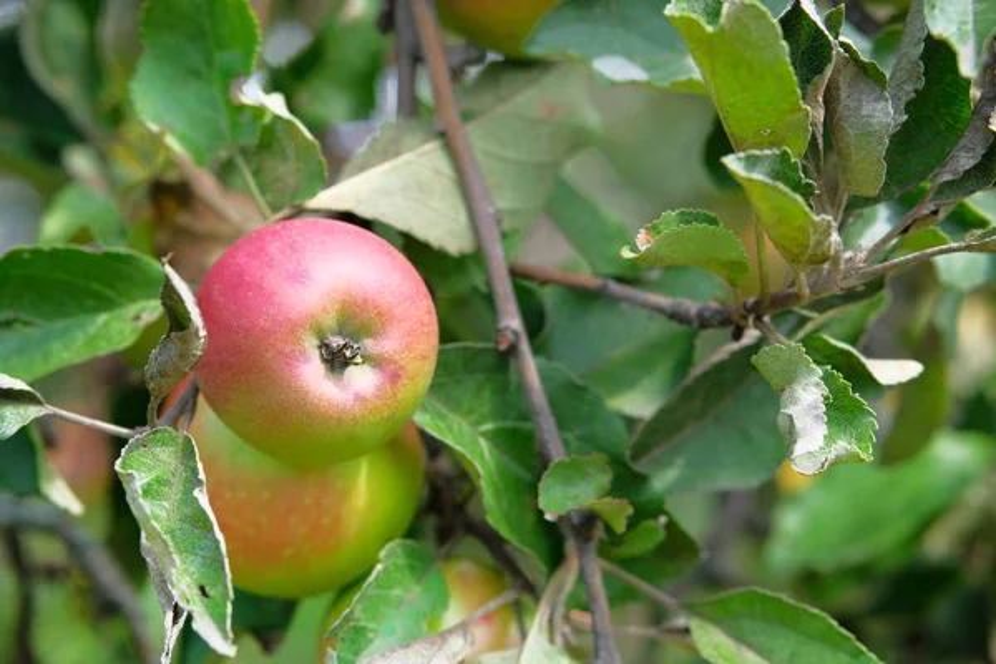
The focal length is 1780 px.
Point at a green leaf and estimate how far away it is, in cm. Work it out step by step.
Position in the image: (502, 150)
Edge pixels: (306, 206), (588, 97)
Apparent size = √((588 - 306)² + (206 - 97)²) = 302 px
True size ≈ 10.4 cm
Distance from the camera = focal length × true size / apparent size = 1780 × 10.4 / 302 = 61.3 cm
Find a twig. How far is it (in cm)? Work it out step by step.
Position in the image: (668, 304)
Edge pixels: (512, 271), (830, 294)
Apparent size = √((830 - 512)² + (294 - 271)²) = 319 px
True size ≈ 9.9 cm
Distance from the camera = focal length × true size / apparent size = 1780 × 9.9 / 319 = 55.2 cm
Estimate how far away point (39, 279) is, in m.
0.554
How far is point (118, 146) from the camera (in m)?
0.754
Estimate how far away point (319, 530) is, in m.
0.530
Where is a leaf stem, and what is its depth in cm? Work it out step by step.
Position in the image: (95, 424)
Edge pixels: (48, 410), (138, 434)
Apparent size = √((138 - 48)² + (434 - 410)²) = 93 px
True size ≈ 2.5 cm
Distance from the camera = focal length × true size / apparent size = 1780 × 2.5 / 93 = 47.8 cm
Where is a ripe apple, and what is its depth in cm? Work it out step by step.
Position in the image: (316, 339)
Edge pixels: (292, 219), (339, 458)
Apparent size = √((339 - 292)² + (458 - 219)²) = 244 px
True size ≈ 6.6 cm
Distance from the camera = focal length × true size / apparent size = 1780 × 6.6 / 244 = 48.1 cm
